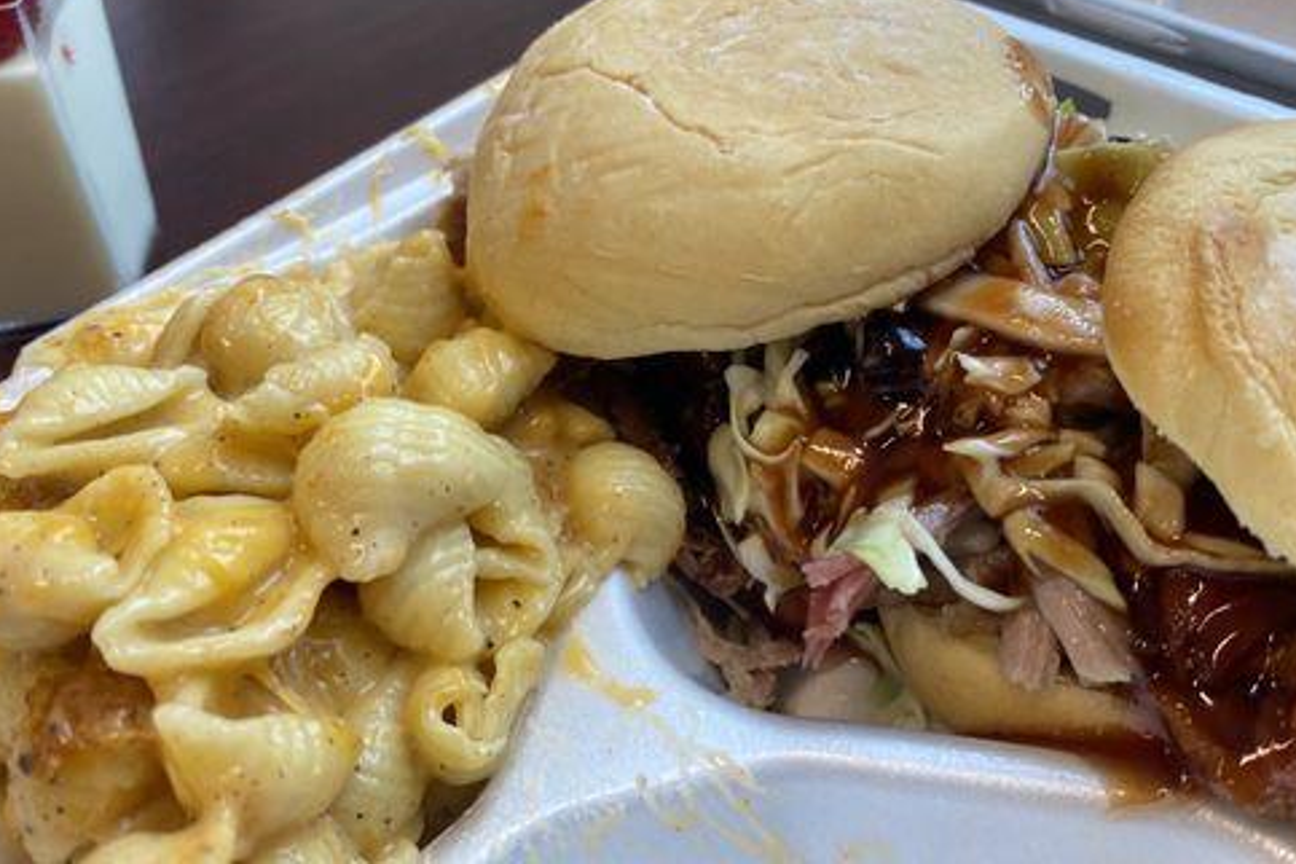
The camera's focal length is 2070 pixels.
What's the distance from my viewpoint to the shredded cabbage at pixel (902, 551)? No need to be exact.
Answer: Roughly 12 in from the viewpoint.
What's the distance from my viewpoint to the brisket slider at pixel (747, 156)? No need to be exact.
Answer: Roughly 12 in from the viewpoint.
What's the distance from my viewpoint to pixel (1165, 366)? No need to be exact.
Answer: Roughly 11 in from the viewpoint.
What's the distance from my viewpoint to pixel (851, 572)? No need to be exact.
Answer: Roughly 12 in from the viewpoint.
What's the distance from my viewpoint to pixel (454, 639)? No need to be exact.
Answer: Roughly 12 in from the viewpoint.
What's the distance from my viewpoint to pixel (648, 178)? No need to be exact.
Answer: Roughly 12 in from the viewpoint.
